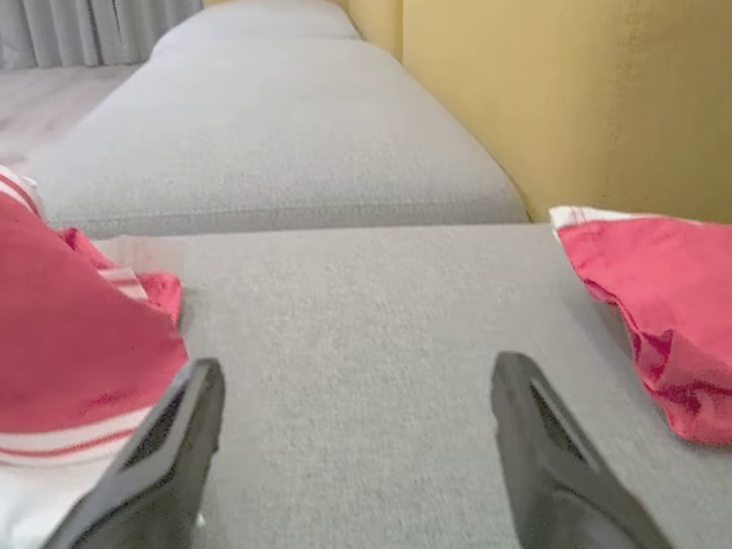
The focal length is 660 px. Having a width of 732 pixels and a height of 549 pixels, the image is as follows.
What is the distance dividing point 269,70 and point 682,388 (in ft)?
3.189

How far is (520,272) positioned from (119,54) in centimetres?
371.3

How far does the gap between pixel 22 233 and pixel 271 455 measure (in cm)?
12.4

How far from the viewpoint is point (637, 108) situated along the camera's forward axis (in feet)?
1.970

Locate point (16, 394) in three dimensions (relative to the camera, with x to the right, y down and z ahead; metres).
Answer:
(-0.126, 0.043, 0.233)

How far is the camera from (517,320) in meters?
0.348

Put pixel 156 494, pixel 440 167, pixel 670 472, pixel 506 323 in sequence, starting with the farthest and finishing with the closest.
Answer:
pixel 440 167 > pixel 506 323 > pixel 670 472 > pixel 156 494

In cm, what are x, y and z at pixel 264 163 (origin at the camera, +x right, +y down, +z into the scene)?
(-10.6, -11.4, 69.7)

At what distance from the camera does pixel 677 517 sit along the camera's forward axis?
232mm

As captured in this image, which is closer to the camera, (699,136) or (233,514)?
(233,514)

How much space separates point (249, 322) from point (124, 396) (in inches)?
3.53

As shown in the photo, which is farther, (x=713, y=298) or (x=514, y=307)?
(x=514, y=307)

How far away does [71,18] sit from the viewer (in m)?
3.523

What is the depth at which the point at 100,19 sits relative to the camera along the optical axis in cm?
355.0

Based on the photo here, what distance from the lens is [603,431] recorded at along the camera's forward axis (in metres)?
0.270

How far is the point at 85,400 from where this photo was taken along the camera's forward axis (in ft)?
0.821

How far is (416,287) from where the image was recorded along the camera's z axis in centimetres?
38.2

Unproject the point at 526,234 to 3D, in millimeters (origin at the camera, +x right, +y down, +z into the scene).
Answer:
(112, -27, 471)

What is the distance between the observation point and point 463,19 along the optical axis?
3.422ft

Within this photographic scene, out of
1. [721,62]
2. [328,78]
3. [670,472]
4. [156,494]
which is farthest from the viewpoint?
[328,78]

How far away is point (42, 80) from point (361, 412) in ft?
11.580

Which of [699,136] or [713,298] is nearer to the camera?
[713,298]

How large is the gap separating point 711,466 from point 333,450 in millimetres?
147
